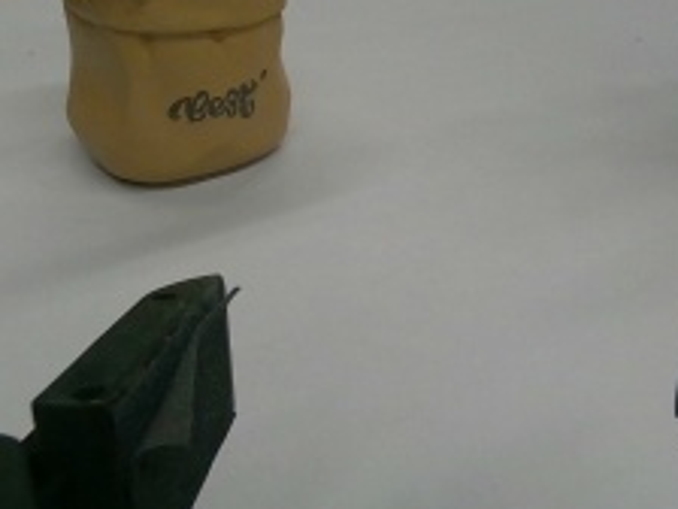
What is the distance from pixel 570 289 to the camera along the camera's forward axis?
23.2 cm

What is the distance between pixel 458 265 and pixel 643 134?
0.152 meters

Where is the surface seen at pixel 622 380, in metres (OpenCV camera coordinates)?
(0.091, 0.040, 0.201)

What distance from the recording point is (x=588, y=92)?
35.3 centimetres

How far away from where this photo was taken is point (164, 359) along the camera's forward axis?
7.8 centimetres

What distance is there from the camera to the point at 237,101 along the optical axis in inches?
9.80

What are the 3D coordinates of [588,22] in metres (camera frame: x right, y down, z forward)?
(0.165, -0.153, 0.428)

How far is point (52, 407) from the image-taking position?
67 millimetres

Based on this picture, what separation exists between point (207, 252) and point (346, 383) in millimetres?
74

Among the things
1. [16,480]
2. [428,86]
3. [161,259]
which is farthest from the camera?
[428,86]

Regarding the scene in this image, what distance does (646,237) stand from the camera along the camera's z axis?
10.20 inches

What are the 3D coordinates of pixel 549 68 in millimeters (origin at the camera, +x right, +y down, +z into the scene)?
(120, -106, 371)

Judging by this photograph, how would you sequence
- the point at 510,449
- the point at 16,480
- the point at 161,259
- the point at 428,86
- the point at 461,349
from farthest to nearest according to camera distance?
the point at 428,86 > the point at 161,259 > the point at 461,349 > the point at 510,449 > the point at 16,480

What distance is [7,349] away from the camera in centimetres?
19.7

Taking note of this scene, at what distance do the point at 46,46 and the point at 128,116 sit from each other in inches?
5.44

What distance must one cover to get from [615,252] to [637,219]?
0.028m

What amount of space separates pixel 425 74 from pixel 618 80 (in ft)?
0.373

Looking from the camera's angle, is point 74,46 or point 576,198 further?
point 576,198

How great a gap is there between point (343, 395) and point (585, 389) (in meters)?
0.076

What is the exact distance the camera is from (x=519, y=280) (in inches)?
9.22

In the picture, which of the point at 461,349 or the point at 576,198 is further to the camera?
the point at 576,198

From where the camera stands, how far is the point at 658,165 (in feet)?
0.989

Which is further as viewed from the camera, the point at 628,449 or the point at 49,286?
the point at 49,286
